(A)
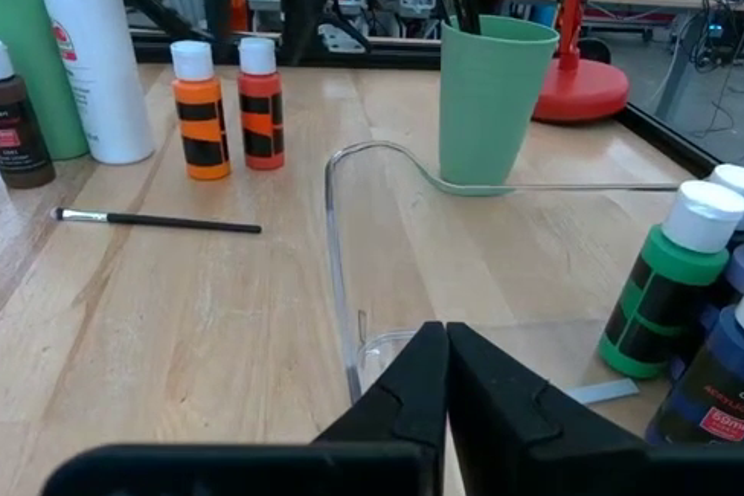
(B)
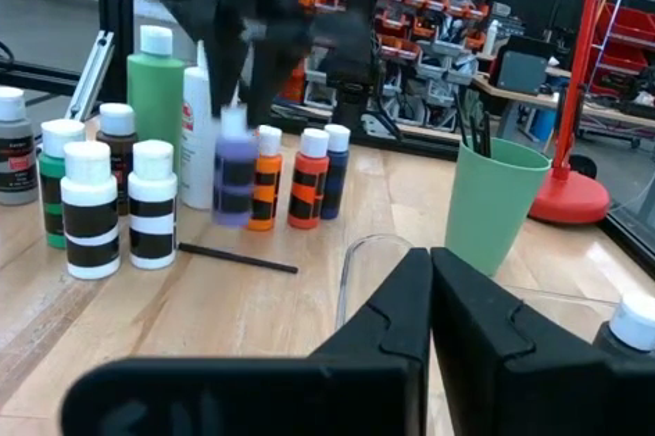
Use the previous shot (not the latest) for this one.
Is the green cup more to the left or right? Right.
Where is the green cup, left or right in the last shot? Right.
